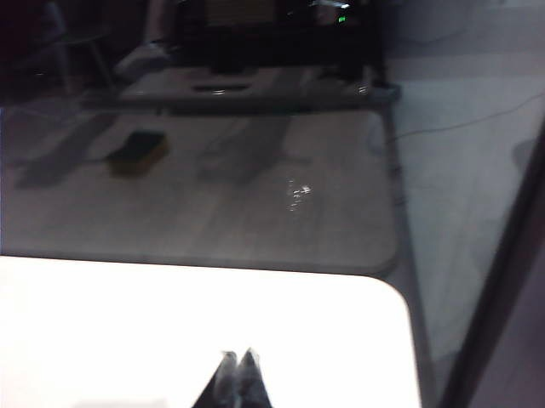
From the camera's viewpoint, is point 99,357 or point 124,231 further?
point 124,231

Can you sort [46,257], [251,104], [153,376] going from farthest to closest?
[251,104]
[46,257]
[153,376]

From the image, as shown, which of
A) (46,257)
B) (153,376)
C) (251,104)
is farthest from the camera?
(251,104)

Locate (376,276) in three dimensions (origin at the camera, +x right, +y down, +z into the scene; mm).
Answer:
(122, 91, 477)

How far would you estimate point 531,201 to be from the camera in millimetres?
394

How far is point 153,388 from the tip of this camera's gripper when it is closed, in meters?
0.337

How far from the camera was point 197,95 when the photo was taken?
0.908 meters

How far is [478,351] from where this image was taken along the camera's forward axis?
0.531 metres

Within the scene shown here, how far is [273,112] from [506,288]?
23.29 inches

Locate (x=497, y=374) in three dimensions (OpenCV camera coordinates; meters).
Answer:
(0.290, 0.227, 0.511)

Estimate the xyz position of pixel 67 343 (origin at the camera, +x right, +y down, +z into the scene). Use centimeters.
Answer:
(-23.1, 15.6, 42.9)

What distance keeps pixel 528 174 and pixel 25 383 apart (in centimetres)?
55.5

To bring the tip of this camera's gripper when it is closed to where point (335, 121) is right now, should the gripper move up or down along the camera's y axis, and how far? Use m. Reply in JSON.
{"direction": "up", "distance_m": 0.209}

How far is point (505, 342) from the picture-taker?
0.474 m

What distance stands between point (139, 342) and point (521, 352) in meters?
0.452

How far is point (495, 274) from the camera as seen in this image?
1.553 ft

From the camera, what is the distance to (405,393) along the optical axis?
0.355m

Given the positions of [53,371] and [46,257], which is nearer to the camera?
[53,371]

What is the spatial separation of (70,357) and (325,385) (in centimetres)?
27.1

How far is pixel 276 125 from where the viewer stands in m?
0.825

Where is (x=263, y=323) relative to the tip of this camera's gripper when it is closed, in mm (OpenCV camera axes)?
(-6, 97, 334)

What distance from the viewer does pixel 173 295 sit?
0.473 metres

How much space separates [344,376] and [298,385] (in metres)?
0.045

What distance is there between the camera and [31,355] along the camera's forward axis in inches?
16.50

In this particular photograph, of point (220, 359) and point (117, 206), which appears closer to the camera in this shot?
point (220, 359)

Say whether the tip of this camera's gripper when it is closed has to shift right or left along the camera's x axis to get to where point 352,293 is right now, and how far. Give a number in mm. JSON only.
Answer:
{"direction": "right", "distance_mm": 97}

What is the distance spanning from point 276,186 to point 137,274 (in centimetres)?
25.8
